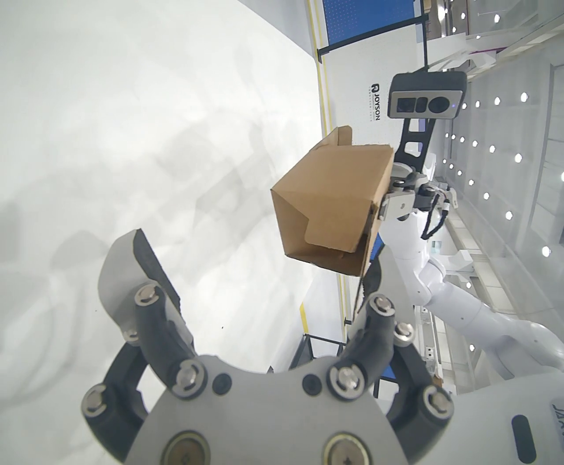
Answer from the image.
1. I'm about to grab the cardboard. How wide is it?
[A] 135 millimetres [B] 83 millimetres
B
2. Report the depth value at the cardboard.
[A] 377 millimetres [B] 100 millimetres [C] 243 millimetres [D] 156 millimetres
D
